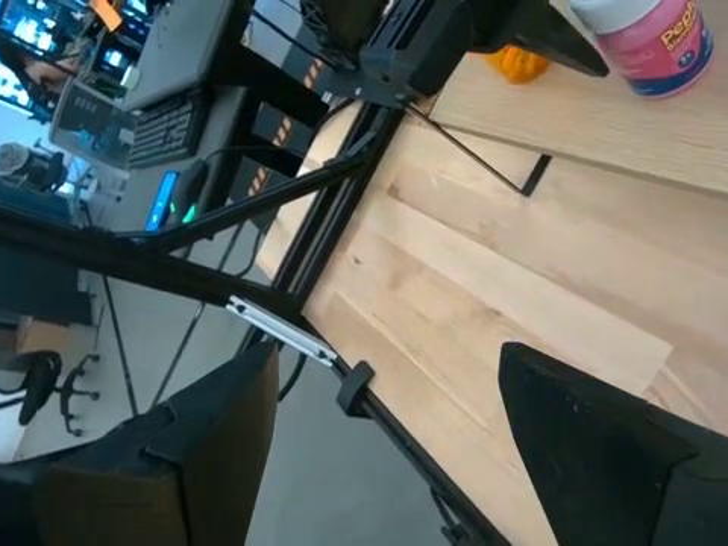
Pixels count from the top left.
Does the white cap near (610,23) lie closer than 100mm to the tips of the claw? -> no
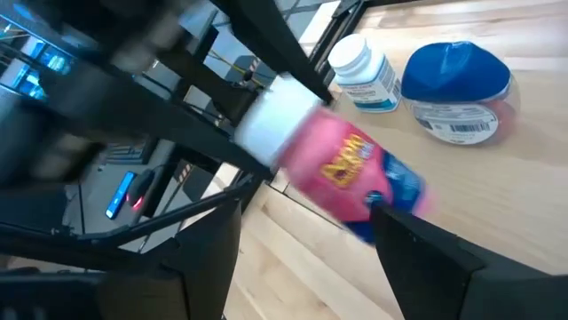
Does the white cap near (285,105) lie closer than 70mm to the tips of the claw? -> yes
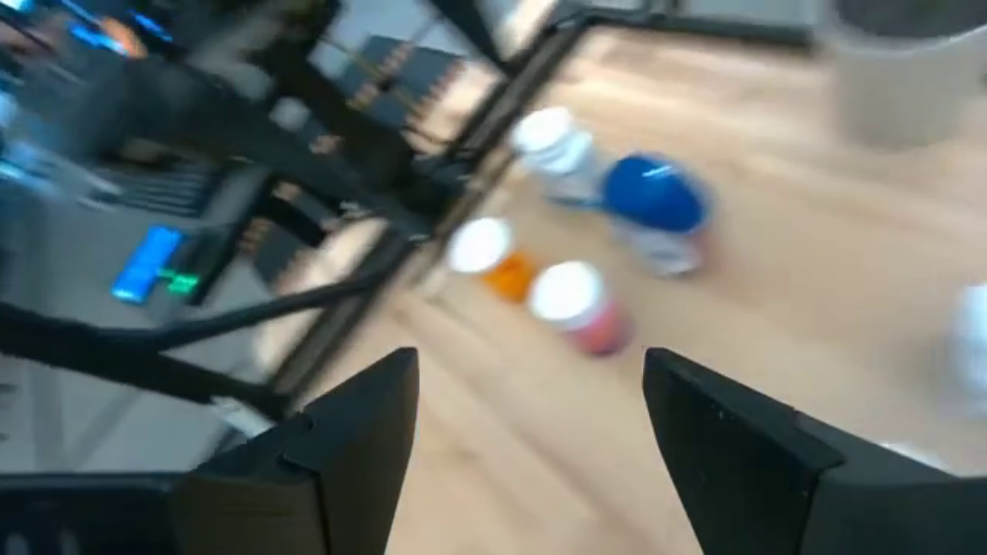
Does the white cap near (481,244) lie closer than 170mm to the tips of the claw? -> no
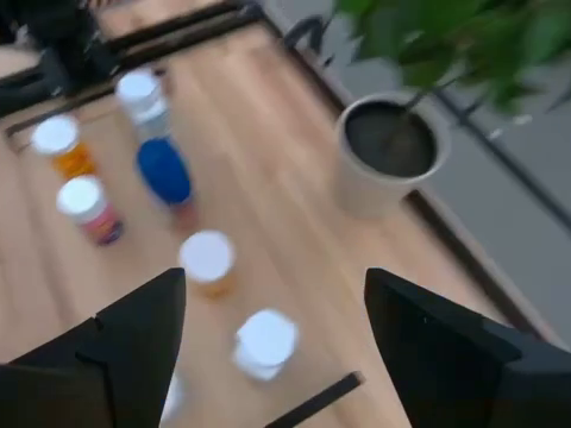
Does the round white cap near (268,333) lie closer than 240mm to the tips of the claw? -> yes
